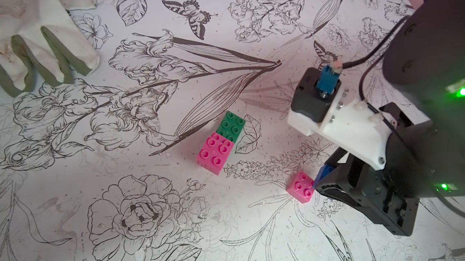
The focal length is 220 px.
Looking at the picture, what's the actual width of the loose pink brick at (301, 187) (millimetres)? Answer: 35 millimetres.
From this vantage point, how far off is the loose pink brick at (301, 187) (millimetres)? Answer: 307 millimetres.
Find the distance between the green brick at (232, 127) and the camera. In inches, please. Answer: 12.3 inches.
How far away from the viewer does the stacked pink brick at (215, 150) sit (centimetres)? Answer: 25.4 centimetres.
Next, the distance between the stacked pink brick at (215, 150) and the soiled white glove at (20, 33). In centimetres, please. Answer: 30.3 centimetres.
